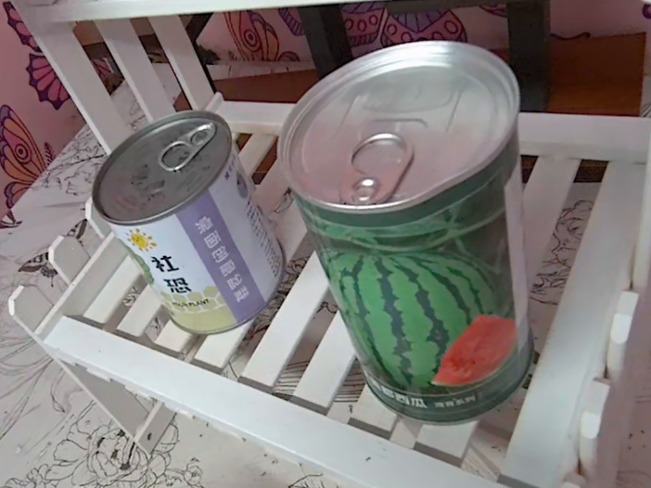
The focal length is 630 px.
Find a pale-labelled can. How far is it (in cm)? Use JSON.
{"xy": [172, 187], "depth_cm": 29.3}
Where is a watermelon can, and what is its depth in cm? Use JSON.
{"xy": [401, 148], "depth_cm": 19.4}
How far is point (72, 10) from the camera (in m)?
0.306
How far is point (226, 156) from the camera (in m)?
0.290
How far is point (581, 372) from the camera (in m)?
0.249
